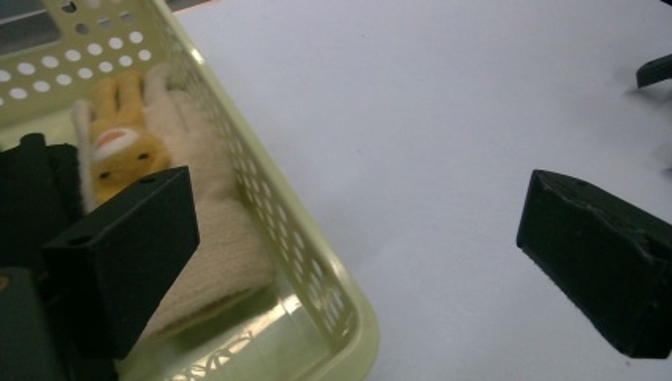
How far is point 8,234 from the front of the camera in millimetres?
179

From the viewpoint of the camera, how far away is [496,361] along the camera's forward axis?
192mm

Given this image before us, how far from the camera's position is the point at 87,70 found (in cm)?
26.1

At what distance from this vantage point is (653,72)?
11.85 inches

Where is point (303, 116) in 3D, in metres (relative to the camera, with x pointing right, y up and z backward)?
(-0.027, 0.060, -0.279)

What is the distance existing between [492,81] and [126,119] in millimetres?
299

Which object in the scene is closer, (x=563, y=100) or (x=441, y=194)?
(x=441, y=194)

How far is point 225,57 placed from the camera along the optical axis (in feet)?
1.017

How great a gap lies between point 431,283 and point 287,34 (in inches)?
10.48

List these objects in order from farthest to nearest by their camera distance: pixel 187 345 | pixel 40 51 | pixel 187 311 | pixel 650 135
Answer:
pixel 650 135, pixel 40 51, pixel 187 345, pixel 187 311

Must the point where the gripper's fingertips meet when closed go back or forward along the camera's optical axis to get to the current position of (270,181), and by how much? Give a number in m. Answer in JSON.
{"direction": "forward", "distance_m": 0.038}

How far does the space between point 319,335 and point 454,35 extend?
0.320 meters

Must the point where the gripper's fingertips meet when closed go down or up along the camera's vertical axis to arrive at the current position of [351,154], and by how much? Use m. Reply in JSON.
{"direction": "up", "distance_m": 0.029}

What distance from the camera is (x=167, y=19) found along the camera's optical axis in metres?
0.206

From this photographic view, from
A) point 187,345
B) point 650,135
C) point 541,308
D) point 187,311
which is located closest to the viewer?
point 187,311

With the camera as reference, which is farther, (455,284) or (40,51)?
(40,51)

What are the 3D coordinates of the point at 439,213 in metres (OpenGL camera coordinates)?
(0.073, -0.016, -0.241)

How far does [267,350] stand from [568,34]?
42.6 cm

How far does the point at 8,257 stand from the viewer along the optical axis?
0.562 ft

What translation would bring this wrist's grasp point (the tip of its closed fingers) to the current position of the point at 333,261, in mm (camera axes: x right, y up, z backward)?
(-11, -24, -17)

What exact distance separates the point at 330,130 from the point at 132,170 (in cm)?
14.5

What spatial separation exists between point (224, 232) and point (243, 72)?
0.178 meters

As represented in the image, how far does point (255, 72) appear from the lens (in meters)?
0.303

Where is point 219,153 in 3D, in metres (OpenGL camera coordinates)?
(-0.068, 0.022, -0.200)

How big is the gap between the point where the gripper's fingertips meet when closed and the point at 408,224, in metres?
0.131

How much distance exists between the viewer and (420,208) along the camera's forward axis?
0.242 m
